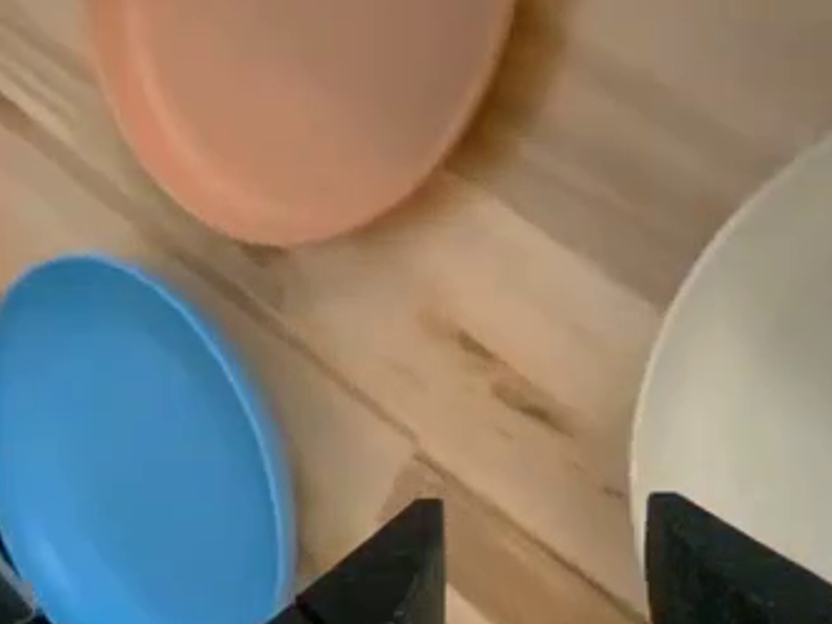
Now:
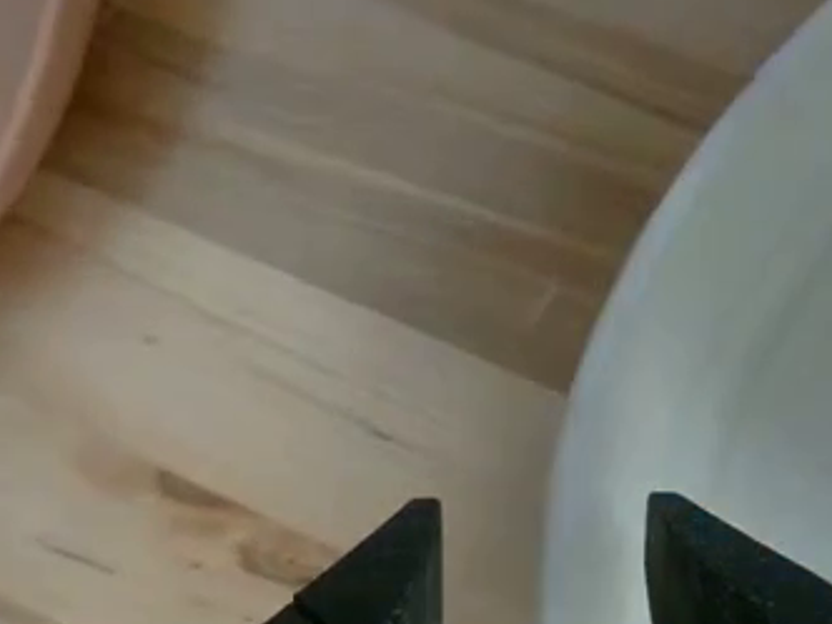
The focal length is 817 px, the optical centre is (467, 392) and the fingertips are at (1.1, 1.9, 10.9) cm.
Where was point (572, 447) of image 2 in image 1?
[657, 366]
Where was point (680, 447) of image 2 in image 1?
[728, 386]
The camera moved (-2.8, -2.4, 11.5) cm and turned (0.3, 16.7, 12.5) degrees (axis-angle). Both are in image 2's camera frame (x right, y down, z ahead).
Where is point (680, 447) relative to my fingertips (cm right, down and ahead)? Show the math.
Match in image 1: (728, 386)
Lens distortion: small
With the camera's turn undone = (728, 386) rotated by (-0.3, -16.7, -12.5) degrees = (477, 362)
Parallax in x = 477 − 680 = -203 px
Pixels from centre = 477 − 467 = 10 px
Depth = (focal length × move right − pixels from centre × move ahead) / parallax = (817 × (-2.8) − 10 × 11.5) / (-203) = (-2287.6 − 115) / (-203) = -2402.6 / (-203) = 11.8 cm
Right of the camera = (x − centre x) × depth / focal length = (680 − 467) × 11.8 / 817 = 3.1 cm
Down from the camera = (y − centre y) × depth / focal length = (447 − 392) × 11.8 / 817 = 0.8 cm
Offset = (right, down, depth) − fingertips = (3.1, 0.8, 11.8) − (1.1, 1.9, 10.9) = (2.0, -1.1, 0.9) cm
Between the fingers? maybe
